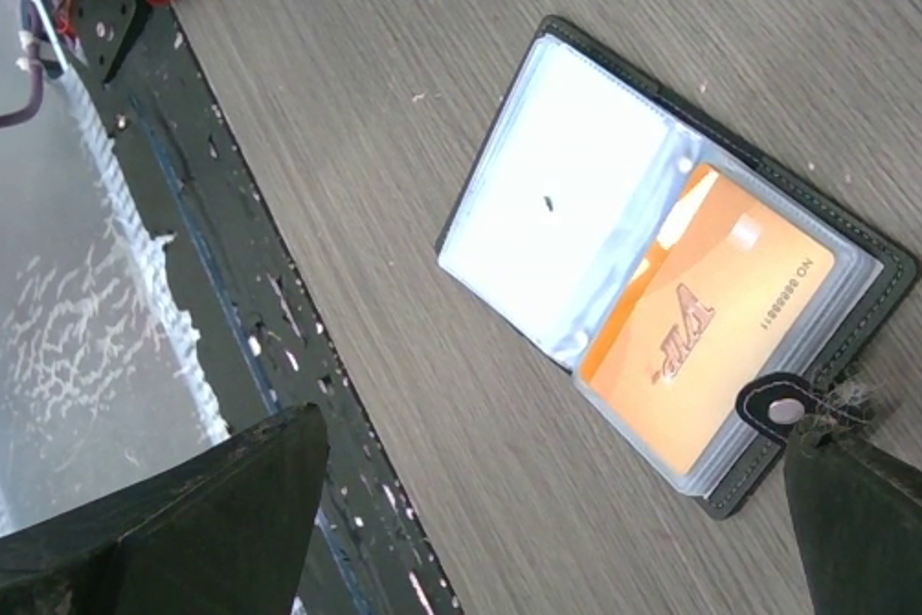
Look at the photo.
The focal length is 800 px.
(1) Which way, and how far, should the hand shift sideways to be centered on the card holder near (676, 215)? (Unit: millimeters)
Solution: Maybe 38 mm to the right.
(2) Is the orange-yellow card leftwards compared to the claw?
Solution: No
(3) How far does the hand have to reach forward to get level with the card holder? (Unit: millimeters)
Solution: It's 108 mm.
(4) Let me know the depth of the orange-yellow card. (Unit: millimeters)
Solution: Roughly 239 mm from the viewpoint.
